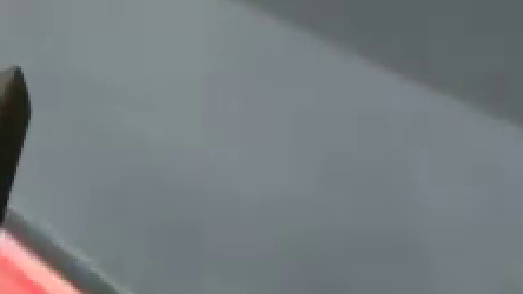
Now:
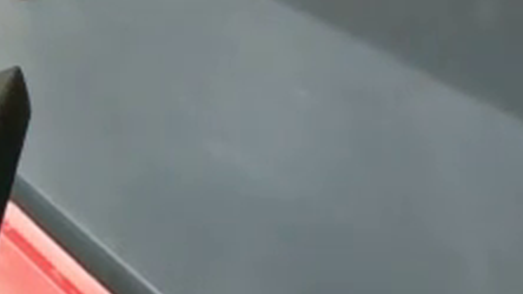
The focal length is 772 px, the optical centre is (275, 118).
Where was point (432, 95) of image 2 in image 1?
[334, 63]
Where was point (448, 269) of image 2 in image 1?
[340, 218]
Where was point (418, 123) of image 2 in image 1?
[319, 89]
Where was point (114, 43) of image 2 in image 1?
[31, 26]
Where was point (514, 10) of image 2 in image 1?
out of view
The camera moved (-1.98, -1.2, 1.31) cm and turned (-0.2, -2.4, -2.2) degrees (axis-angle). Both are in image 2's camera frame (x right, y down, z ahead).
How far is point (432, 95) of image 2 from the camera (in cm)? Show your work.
Same point in image 1: (334, 63)
Lens distortion: small
With the camera's turn undone = (334, 63) rotated by (0.2, 2.4, 2.2) degrees = (369, 63)
Parallax in x = 369 − 432 = -63 px
Pixels from centre = 369 − 275 = 94 px
Depth = (focal length × move right − pixels from centre × move ahead) ÷ parallax = (772 × (-1.98) − 94 × 1.31) ÷ (-63) = (-1528.56 − 123.14) ÷ (-63) = -1651.7 ÷ (-63) = 26.2 cm
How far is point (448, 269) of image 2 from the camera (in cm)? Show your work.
Same point in image 1: (340, 218)
Lens distortion: small
With the camera's turn undone = (340, 218) rotated by (0.2, 2.4, 2.2) degrees = (369, 219)
Parallax in x = 369 − 448 = -79 px
Pixels from centre = 369 − 275 = 94 px
Depth = (focal length × move right − pixels from centre × move ahead) ÷ parallax = (772 × (-1.98) − 94 × 1.31) ÷ (-79) = (-1528.56 − 123.14) ÷ (-79) = -1651.7 ÷ (-79) = 20.9 cm
